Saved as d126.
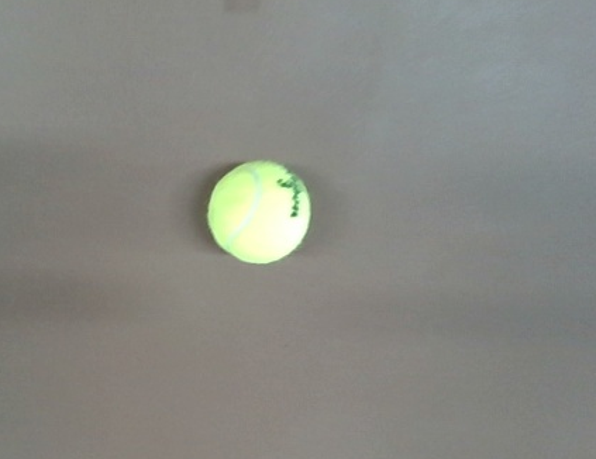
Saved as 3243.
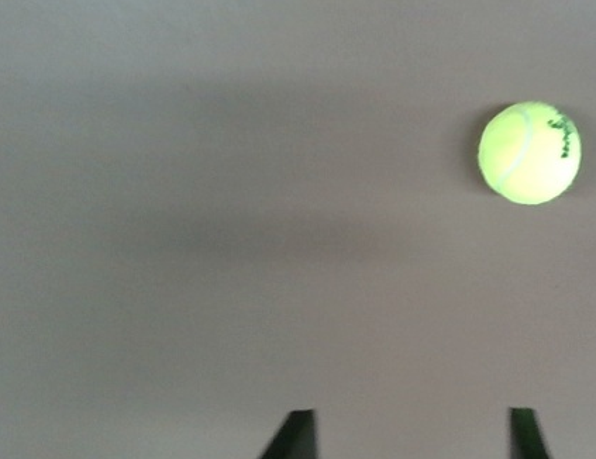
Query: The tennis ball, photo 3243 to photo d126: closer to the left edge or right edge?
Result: Left edge.
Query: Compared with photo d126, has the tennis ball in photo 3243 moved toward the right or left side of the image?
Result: Right.
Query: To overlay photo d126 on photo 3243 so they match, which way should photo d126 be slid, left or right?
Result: Right.
